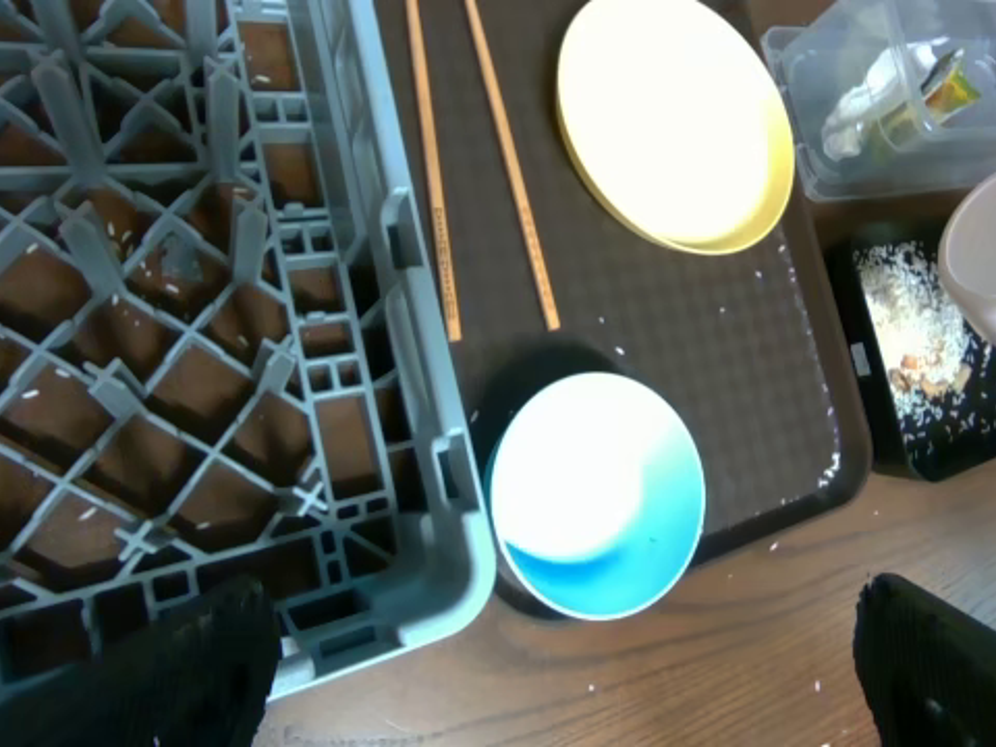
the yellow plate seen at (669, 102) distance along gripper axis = 0.416 meters
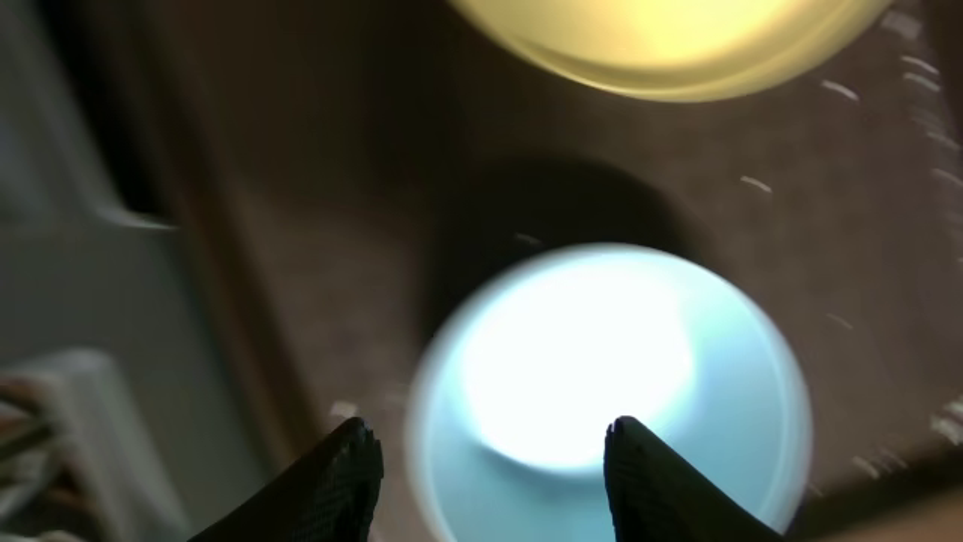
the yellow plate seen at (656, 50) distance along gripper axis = 0.128 meters
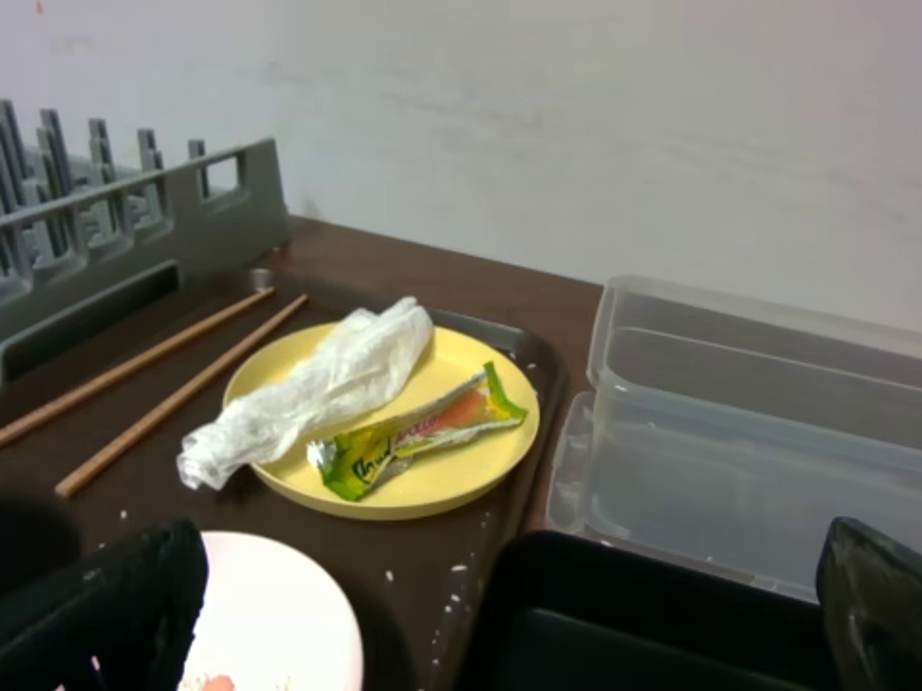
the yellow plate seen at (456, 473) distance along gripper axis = 0.218 meters
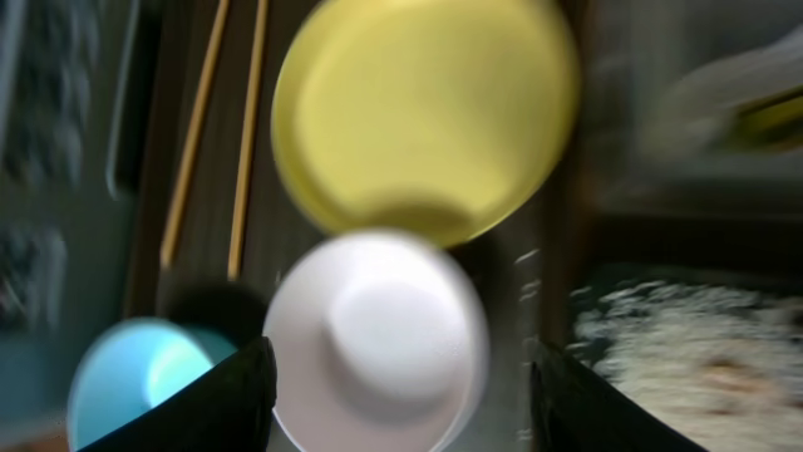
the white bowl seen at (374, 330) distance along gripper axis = 0.121 meters
